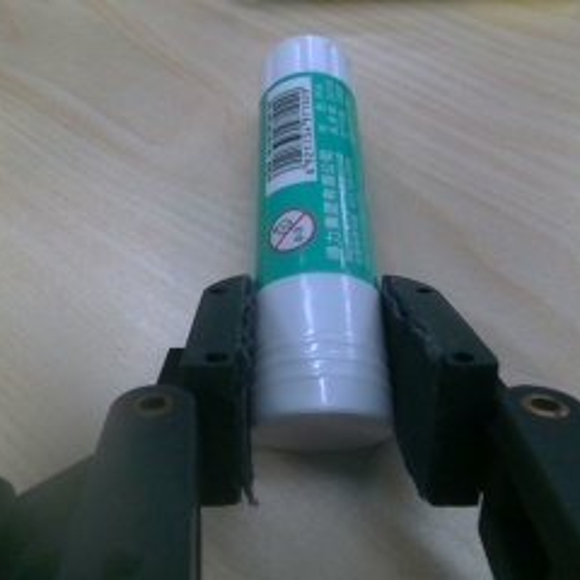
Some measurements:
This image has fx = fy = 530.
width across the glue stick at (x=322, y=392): 2.2cm
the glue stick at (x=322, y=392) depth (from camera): 8.2cm
